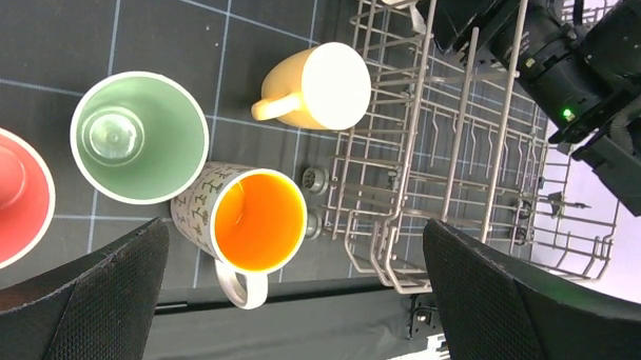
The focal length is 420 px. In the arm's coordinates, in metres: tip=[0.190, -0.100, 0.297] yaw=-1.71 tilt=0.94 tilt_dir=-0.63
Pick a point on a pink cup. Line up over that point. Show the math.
Pink cup: at (10, 180)
Going straight down, the gripper lands at: (166, 187)
Gap right in the picture ≈ -0.096 m
Gap up in the picture ≈ 0.001 m
Picture right, in the arm's axes = (cos(yaw), sin(yaw)) = (cos(-1.71), sin(-1.71)) = (-0.139, -0.990)
Picture up, in the arm's axes = (-sin(yaw), cos(yaw)) = (0.990, -0.139)
Move = gap right × picture right + gap up × picture up = -0.096 × (-0.139, -0.990) + 0.001 × (0.990, -0.139) = (0.014, 0.095) m
New position = tip + move = (0.190, -0.100) + (0.014, 0.095) = (0.204, -0.005) m
Length of the move = √(0.014² + 0.095²) = 0.096 m
Already lined up (within 0.02 m)? 0.096 ≥ 0.02, so no
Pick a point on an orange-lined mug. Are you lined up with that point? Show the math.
Orange-lined mug: at (241, 213)
Going straight down, the gripper lands at: (166, 187)
Gap right in the picture ≈ 0.105 m
Gap up in the picture ≈ -0.043 m
Picture right, in the arm's axes = (cos(yaw), sin(yaw)) = (cos(-1.71), sin(-1.71)) = (-0.139, -0.990)
Picture up, in the arm's axes = (-sin(yaw), cos(yaw)) = (0.990, -0.139)
Move = gap right × picture right + gap up × picture up = 0.105 × (-0.139, -0.990) + (-0.043) × (0.990, -0.139) = (-0.057, -0.098) m
New position = tip + move = (0.190, -0.100) + (-0.057, -0.098) = (0.133, -0.198) m
Length of the move = √((-0.057)² + (-0.098)²) = 0.113 m
Lined up (within 0.02 m)? 0.113 ≥ 0.02, so no
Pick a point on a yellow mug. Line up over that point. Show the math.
Yellow mug: at (318, 91)
Going straight down, the gripper lands at: (166, 187)
Gap right in the picture ≈ 0.141 m
Gap up in the picture ≈ 0.077 m
Picture right, in the arm's axes = (cos(yaw), sin(yaw)) = (cos(-1.71), sin(-1.71)) = (-0.139, -0.990)
Picture up, in the arm's axes = (-sin(yaw), cos(yaw)) = (0.990, -0.139)
Move = gap right × picture right + gap up × picture up = 0.141 × (-0.139, -0.990) + 0.077 × (0.990, -0.139) = (0.057, -0.150) m
New position = tip + move = (0.190, -0.100) + (0.057, -0.150) = (0.247, -0.250) m
Length of the move = √(0.057² + (-0.150)²) = 0.160 m
Already lined up (within 0.02 m)? 0.160 ≥ 0.02, so no
